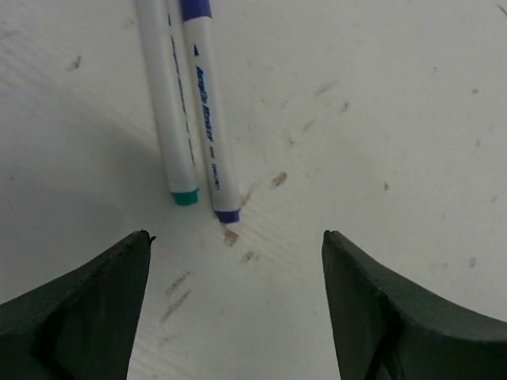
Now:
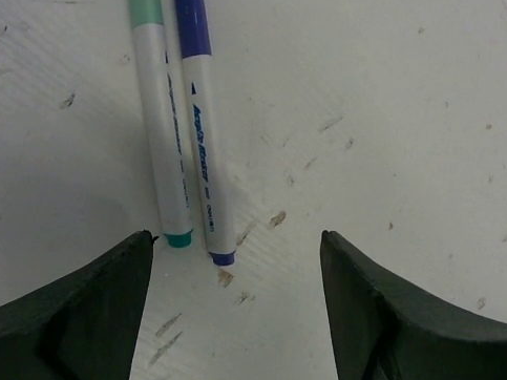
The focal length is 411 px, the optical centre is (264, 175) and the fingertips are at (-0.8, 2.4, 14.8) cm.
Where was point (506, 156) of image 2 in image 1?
[492, 120]
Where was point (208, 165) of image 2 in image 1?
[212, 125]
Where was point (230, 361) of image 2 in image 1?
[237, 319]
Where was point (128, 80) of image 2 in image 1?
[132, 43]
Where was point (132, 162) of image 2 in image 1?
[139, 122]
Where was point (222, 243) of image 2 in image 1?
[227, 201]
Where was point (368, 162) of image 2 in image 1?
[363, 124]
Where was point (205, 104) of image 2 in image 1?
[207, 65]
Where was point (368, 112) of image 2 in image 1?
[362, 76]
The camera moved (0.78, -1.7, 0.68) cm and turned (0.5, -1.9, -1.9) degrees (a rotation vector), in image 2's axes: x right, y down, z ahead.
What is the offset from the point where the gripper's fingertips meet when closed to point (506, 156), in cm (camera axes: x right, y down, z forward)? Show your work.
Match in image 1: (492, 120)
Lens distortion: small
Corrected for the turn = (492, 120) rotated by (-0.5, 1.9, 1.9) degrees = (512, 131)
Disparity in y = 131 - 156 = -25 px
Pixels from centre = 131 - 175 = -44 px
Depth = (focal length × move down - pixels from centre × move ahead) / disparity = (411 × (-1.7) - (-44) × 0.68) / (-25) = (-698.7 - (-29.92)) / (-25) = -668.78 / (-25) = 26.8 cm
Right of the camera ≈ 16.0 cm
Down from the camera ≈ -1.2 cm
From the fingertips = (right, down, depth) - fingertips = (16.0, -1.2, 26.8) - (-0.8, 2.4, 14.8) = (16.8, -3.6, 12.0) cm
Would closing now pinch that exact spot? no
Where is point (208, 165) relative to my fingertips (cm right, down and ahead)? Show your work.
Match in image 1: (212, 125)
Lens distortion: small
Corrected for the turn = (212, 125) rotated by (-0.5, 1.9, 1.9) degrees = (227, 127)
Disparity in y = 127 - 165 = -38 px
Pixels from centre = 127 - 175 = -48 px
Depth = (focal length × move down - pixels from centre × move ahead) / disparity = (411 × (-1.7) - (-48) × 0.68) / (-38) = (-698.7 - (-32.64)) / (-38) = -666.06 / (-38) = 17.5 cm
Right of the camera = (x - centre x) × depth / focal length = (208 - 264) × 17.5 / 411 = -2.4 cm
Down from the camera = (y - centre y) × depth / focal length = (165 - 175) × 17.5 / 411 = -0.4 cm
From the fingertips = (right, down, depth) - fingertips = (-2.4, -0.4, 17.5) - (-0.8, 2.4, 14.8) = (-1.6, -2.8, 2.7) cm
Would closing now pinch that exact spot? no
